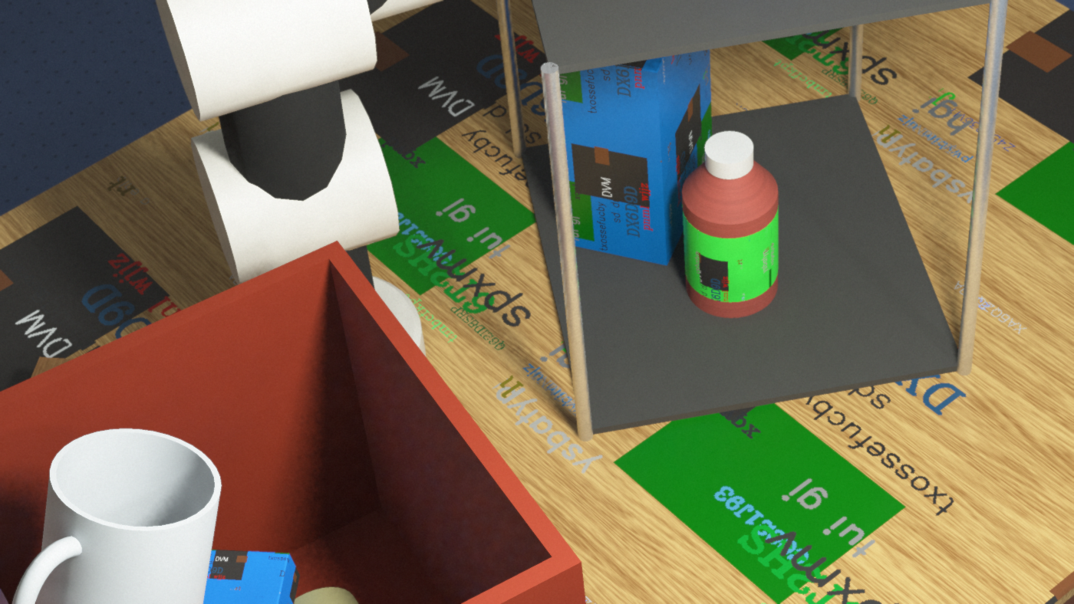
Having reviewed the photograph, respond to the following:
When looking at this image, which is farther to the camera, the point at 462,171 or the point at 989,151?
the point at 462,171

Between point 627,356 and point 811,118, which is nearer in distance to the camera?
point 627,356

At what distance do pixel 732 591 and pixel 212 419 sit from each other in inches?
12.54

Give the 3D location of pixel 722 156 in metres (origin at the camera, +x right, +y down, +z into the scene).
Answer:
(0.114, -0.090, 1.335)

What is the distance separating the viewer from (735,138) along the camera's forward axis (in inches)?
52.96

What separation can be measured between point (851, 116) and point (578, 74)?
27.0 centimetres

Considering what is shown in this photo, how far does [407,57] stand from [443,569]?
513 millimetres

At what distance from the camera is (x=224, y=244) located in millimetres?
1293

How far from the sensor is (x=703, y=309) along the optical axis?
1413 mm

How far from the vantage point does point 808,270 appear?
1.43 metres

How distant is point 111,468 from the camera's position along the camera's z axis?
1073mm

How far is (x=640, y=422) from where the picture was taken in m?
1.35

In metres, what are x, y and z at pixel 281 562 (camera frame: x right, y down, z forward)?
(-0.141, 0.144, 1.191)

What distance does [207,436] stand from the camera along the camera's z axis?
1.21m

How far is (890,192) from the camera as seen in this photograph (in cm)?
147.7

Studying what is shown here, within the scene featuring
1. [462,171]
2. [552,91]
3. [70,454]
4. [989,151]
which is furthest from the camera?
[462,171]

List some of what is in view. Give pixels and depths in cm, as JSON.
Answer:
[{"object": "bottle", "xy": [730, 230], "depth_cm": 135.0}]

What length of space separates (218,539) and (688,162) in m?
0.41
